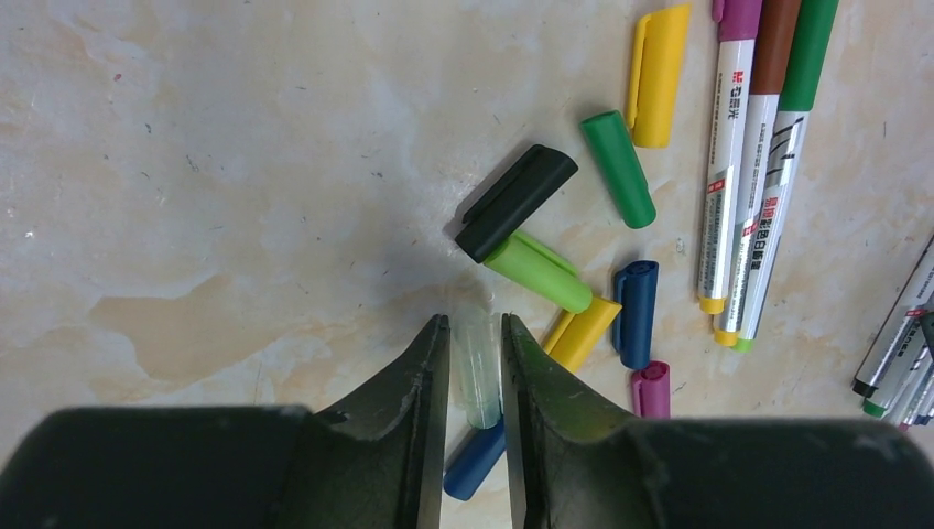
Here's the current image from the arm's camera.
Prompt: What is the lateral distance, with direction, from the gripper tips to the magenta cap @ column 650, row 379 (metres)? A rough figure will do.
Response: 0.07 metres to the right

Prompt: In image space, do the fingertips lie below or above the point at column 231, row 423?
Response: above

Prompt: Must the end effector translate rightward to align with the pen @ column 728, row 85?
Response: yep

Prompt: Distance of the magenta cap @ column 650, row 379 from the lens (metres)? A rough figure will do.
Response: 0.19 metres

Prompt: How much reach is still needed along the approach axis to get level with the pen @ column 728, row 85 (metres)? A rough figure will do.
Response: 0.06 metres

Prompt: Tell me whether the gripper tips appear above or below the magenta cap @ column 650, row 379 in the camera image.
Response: above

